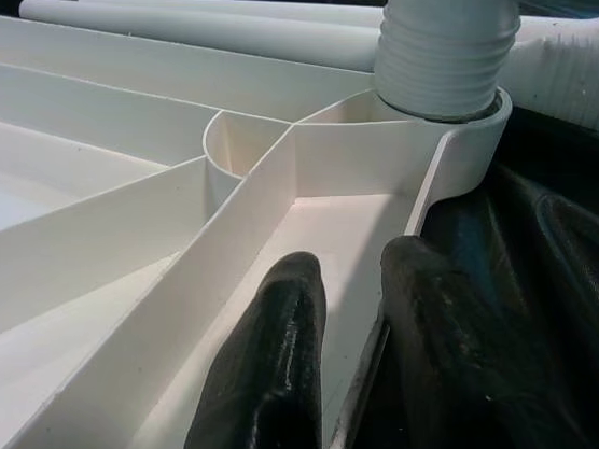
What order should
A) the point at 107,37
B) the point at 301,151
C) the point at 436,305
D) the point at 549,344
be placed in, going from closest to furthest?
the point at 436,305 < the point at 549,344 < the point at 301,151 < the point at 107,37

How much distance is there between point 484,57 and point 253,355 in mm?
129

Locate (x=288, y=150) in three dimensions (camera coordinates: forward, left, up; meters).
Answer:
(0.166, 0.004, 0.028)

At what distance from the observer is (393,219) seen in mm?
167

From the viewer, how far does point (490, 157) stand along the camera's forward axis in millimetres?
175

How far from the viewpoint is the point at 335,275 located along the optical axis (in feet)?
0.48

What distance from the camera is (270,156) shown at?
15.4cm

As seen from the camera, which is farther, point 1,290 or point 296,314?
point 1,290

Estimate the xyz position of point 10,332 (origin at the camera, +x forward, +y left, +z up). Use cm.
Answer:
(13.4, 8.7, -3.2)

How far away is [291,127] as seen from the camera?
16.6 cm

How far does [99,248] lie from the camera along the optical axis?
0.14 metres

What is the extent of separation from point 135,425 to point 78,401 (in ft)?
0.08

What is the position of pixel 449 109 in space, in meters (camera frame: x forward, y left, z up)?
(0.155, -0.053, 0.041)

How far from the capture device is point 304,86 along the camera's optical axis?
21.1 cm

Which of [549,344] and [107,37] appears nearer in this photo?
[549,344]

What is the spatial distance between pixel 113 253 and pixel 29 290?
0.03 meters

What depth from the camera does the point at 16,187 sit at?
0.657ft

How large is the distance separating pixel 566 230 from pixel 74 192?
19.5 cm

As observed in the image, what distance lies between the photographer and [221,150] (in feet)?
0.59

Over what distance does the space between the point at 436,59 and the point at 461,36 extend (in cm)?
1.0

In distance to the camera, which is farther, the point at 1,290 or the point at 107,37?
the point at 107,37

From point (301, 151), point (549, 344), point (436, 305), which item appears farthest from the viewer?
point (301, 151)

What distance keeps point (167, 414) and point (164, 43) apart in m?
0.19
